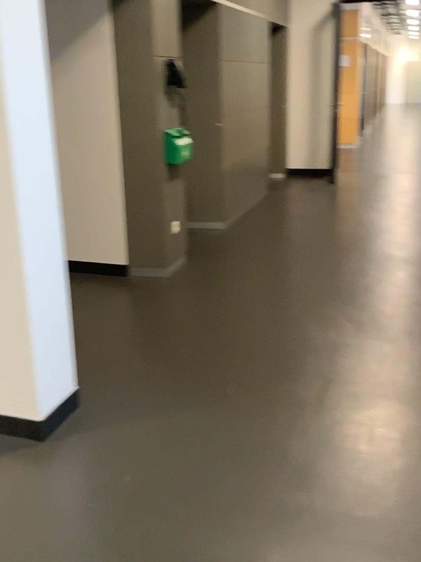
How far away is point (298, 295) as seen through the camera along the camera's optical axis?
168 inches

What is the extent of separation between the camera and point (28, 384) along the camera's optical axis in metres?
2.60

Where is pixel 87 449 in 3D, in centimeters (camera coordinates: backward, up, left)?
(-260, -68, 50)

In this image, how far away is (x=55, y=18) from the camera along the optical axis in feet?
14.0

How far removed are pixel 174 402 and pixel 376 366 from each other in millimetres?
1057

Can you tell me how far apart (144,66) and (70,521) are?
3.15m

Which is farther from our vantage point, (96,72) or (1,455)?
(96,72)

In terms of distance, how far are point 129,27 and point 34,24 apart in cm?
200

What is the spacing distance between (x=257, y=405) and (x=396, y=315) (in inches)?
54.7

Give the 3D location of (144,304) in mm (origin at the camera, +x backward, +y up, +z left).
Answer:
(-4207, -153, 440)

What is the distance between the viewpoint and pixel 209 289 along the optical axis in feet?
14.6

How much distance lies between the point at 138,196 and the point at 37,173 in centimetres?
210

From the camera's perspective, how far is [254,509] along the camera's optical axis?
2216 millimetres

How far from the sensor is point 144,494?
231 centimetres

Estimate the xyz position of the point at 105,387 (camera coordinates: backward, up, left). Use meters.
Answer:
(-3.10, -0.51, 0.51)

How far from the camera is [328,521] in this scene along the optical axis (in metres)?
2.15

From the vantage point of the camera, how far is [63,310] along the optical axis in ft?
9.31

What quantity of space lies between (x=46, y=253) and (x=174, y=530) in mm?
1192

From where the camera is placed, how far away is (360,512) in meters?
2.19
